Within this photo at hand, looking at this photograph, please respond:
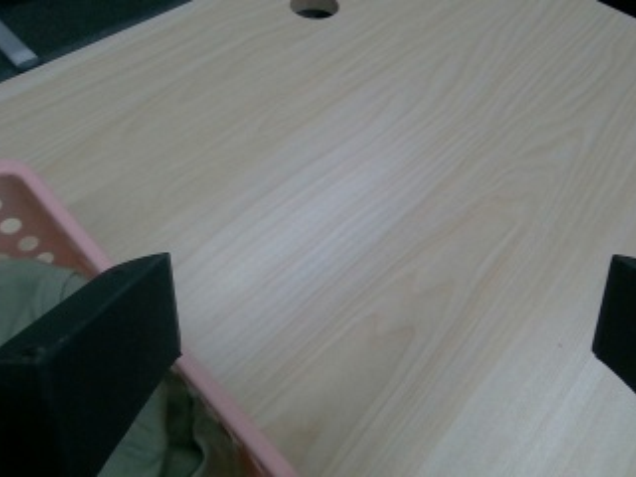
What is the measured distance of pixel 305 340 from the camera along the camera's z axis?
0.248 meters

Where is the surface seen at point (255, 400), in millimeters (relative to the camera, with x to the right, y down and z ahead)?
(-33, 86, 231)

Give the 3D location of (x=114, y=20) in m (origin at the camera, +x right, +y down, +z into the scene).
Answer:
(-0.743, -0.798, 1.626)

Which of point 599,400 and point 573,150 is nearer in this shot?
point 599,400

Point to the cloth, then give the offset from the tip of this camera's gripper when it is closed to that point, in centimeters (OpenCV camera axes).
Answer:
(6, 299), offset (-14.3, 1.7, 7.1)

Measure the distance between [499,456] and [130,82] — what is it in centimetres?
37.7

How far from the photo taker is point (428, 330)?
0.252 metres

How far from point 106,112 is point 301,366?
25.2 centimetres

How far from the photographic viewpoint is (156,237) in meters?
0.284

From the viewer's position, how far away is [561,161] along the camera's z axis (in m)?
0.329

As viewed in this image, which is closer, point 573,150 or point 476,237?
point 476,237

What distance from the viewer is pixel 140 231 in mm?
286

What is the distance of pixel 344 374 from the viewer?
238 mm

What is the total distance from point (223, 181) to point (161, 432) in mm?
184

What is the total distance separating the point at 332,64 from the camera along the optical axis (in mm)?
384

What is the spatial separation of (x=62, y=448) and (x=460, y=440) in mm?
209

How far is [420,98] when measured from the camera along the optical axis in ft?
1.192

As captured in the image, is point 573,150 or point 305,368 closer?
point 305,368
